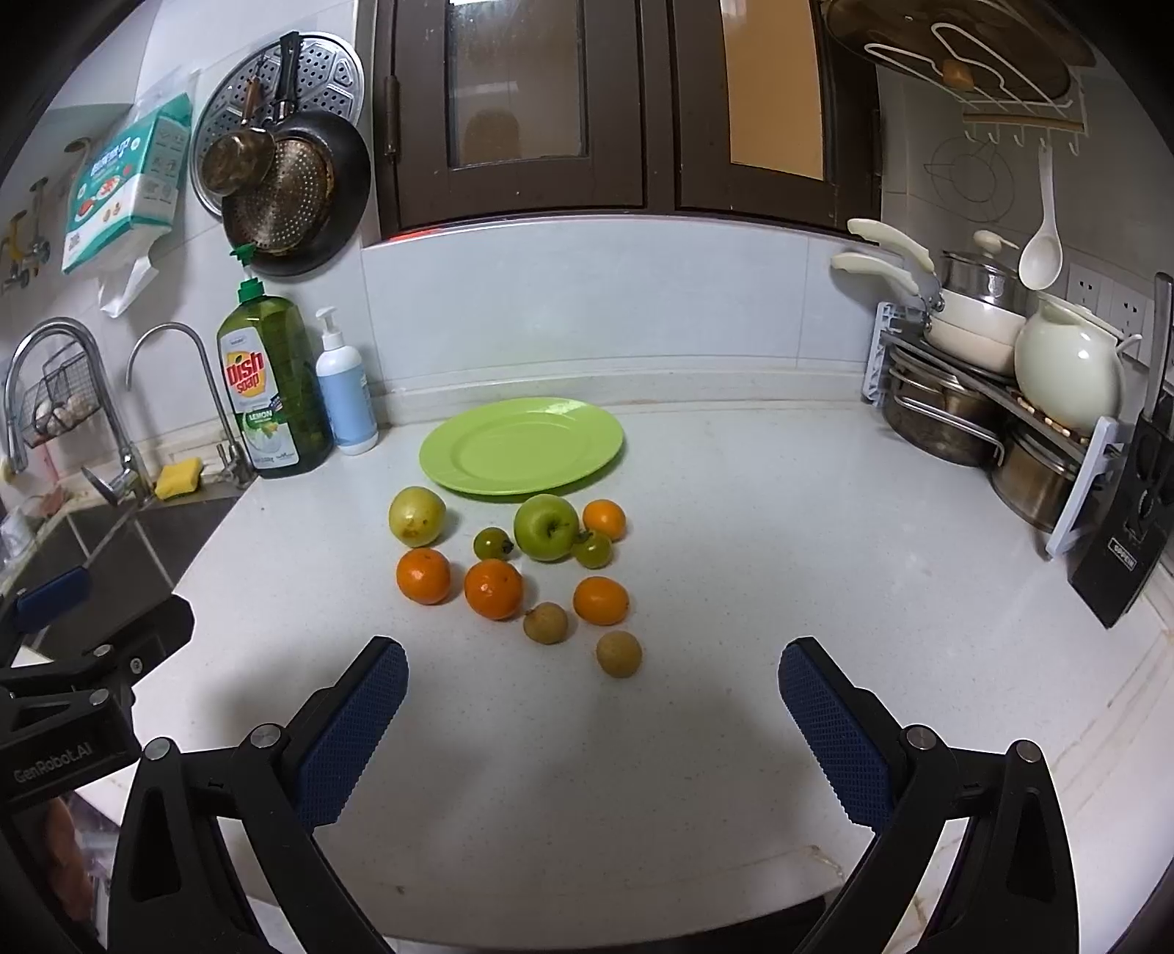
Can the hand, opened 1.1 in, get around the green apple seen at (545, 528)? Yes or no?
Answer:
no
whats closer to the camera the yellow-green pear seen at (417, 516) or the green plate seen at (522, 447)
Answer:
the yellow-green pear
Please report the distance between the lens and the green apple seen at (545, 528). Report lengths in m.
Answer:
roughly 0.323 m
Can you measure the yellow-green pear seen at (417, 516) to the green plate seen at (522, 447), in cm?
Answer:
roughly 18.0 cm
